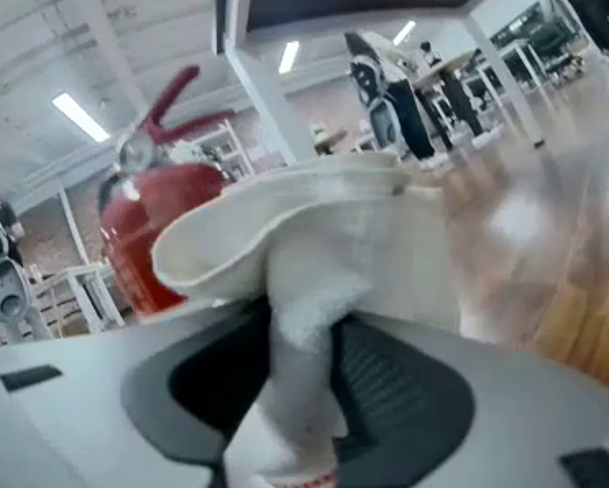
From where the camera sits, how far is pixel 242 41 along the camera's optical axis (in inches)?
15.05

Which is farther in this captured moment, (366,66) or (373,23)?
(366,66)

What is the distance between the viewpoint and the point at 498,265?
0.471 meters

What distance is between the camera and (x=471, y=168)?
1.190 m

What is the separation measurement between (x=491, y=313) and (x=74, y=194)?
511.6 centimetres

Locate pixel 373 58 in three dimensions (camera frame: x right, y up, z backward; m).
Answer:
(0.565, 1.431, -1.549)

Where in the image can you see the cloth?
[309, 239]

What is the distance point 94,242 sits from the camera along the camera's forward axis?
11.187ft

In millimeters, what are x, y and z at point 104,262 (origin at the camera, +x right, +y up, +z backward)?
(-2676, -382, -2885)

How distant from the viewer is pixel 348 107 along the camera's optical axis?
4.596 meters

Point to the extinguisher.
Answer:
(158,224)

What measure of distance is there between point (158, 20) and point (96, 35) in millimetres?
822

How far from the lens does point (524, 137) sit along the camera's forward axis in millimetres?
1063

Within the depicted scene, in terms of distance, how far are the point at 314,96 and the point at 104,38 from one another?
3.830m

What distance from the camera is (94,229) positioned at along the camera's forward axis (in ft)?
11.149

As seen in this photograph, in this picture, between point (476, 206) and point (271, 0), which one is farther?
point (476, 206)

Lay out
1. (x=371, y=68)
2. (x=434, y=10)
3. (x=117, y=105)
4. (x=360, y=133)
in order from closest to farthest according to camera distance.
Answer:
(x=434, y=10) → (x=371, y=68) → (x=117, y=105) → (x=360, y=133)

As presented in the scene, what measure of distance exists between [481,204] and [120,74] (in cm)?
354.1

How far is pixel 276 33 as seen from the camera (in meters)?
0.426
